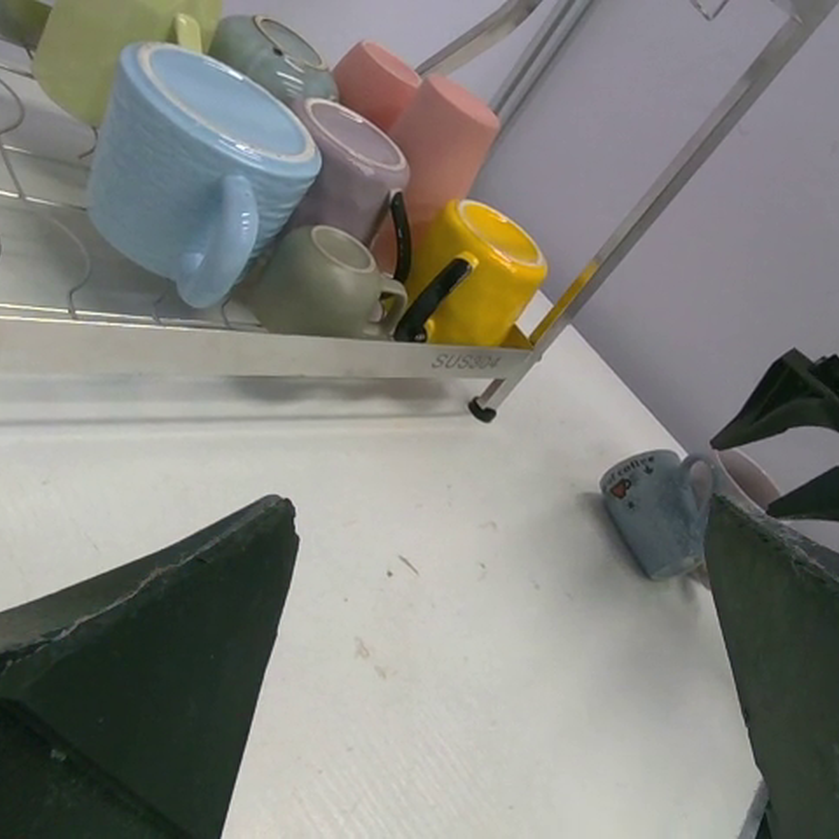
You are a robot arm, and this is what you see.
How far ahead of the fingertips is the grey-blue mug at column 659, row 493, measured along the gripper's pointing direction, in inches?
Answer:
8.5
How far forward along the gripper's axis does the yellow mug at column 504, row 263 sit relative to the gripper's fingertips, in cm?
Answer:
27.0
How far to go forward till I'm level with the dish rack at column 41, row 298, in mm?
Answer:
192
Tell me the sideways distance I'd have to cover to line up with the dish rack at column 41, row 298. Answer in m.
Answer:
0.242 to the left
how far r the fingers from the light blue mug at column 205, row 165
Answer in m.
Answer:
0.255
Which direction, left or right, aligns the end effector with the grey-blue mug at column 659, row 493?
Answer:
right
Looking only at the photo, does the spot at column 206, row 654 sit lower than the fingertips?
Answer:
yes
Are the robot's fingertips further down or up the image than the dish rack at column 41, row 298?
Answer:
down
